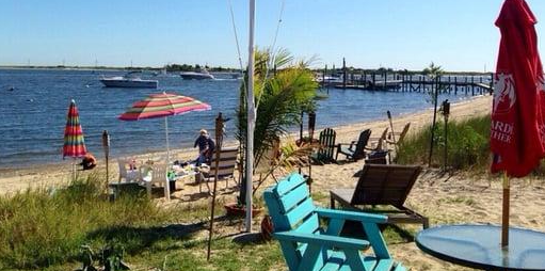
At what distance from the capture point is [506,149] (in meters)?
3.19

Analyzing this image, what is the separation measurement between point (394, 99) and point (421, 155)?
51944mm

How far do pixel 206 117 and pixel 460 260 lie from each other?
33.2 m

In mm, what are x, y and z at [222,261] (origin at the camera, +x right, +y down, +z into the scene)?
(-464, 1168, 5420)

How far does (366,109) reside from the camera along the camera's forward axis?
46825 mm

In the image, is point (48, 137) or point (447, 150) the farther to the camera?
point (48, 137)

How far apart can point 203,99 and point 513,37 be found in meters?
59.9

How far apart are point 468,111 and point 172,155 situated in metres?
24.9

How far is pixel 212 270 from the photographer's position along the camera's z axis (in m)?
5.15

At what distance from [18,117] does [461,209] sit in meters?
32.7

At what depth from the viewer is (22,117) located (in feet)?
115

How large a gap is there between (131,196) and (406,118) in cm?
2724

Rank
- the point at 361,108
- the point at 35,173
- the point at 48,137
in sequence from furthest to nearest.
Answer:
the point at 361,108 > the point at 48,137 > the point at 35,173

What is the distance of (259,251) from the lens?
5.83 m

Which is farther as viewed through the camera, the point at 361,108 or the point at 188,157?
the point at 361,108

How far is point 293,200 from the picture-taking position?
13.4ft

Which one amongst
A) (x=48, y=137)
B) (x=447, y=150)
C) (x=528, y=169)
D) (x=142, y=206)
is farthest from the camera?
(x=48, y=137)

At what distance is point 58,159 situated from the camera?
1877 cm

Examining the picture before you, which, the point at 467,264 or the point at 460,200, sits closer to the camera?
the point at 467,264

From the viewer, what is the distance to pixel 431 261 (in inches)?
216

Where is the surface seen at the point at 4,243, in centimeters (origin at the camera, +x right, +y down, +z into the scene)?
(-252, 102, 550)

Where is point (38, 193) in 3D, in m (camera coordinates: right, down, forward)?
(-2.82, 0.70, 7.05)

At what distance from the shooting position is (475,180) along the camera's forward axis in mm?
9703
